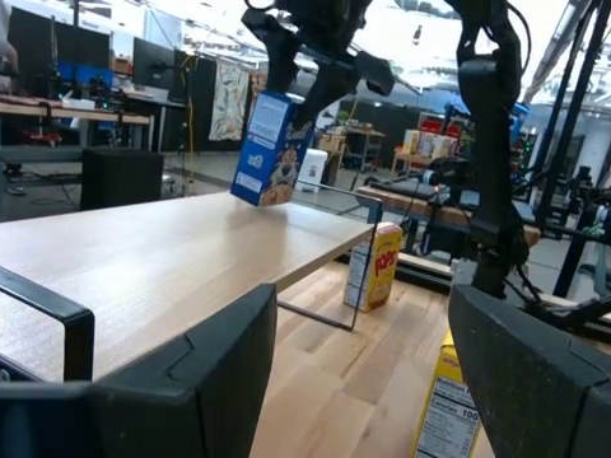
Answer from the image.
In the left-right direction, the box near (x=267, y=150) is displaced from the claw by 7.9 cm to the left.
